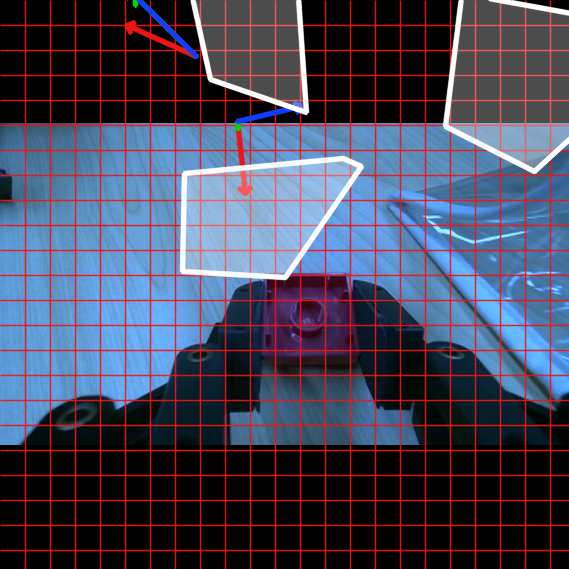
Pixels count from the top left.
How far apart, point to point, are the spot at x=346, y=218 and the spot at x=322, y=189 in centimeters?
2 cm.
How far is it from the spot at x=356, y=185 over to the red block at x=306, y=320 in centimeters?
10 cm.
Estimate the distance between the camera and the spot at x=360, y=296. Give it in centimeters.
9 cm.
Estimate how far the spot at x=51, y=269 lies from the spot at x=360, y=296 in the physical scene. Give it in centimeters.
13 cm.
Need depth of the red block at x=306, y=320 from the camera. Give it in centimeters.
9 cm.
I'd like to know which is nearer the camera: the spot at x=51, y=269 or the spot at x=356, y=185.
The spot at x=51, y=269.
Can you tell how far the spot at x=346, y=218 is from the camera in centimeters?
14 cm.
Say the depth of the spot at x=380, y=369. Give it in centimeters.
7 cm.
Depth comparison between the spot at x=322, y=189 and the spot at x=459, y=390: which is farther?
The spot at x=322, y=189.
